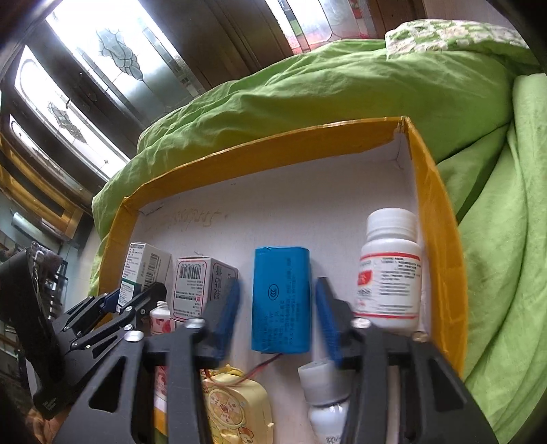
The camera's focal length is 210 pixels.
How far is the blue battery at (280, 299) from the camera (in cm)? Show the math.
True span ≈ 3.5 cm
Edges: (252, 299), (310, 300)
Span in pixels = √((310 - 252)² + (300 - 299)²) = 58 px
Depth = focal length × true span / span in pixels = 210 × 3.5 / 58 = 12.7 cm
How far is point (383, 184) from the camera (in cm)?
12.8
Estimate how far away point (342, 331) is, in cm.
7.1
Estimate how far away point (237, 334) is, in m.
0.136
